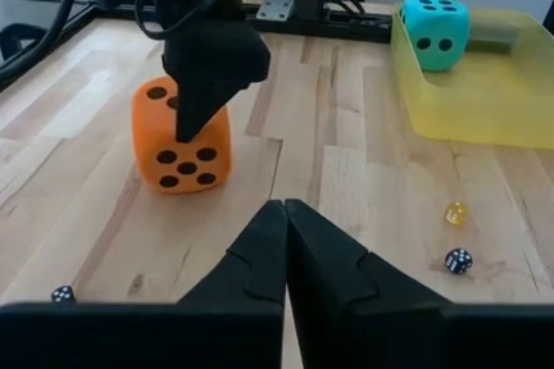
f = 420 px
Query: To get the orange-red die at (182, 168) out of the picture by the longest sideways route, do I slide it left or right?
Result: Right
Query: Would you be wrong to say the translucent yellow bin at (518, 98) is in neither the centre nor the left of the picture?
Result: No
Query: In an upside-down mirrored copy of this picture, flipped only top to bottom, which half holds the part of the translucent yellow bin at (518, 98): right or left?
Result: Right
